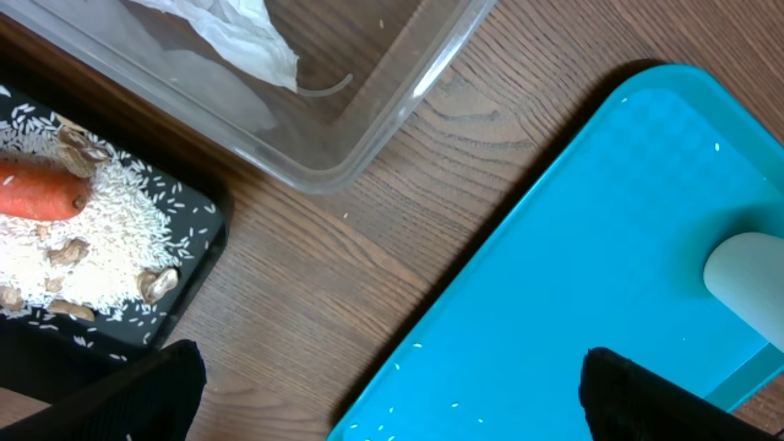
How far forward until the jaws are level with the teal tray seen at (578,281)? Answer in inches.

The teal tray: 7.2 inches.

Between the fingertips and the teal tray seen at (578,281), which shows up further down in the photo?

In the photo, the fingertips appear further down.

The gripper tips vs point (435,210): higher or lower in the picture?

The gripper tips are lower in the picture.

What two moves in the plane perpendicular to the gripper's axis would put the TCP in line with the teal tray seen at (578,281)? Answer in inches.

Go 5.6 inches right and 4.1 inches down.

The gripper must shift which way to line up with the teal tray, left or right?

I'm going with right.

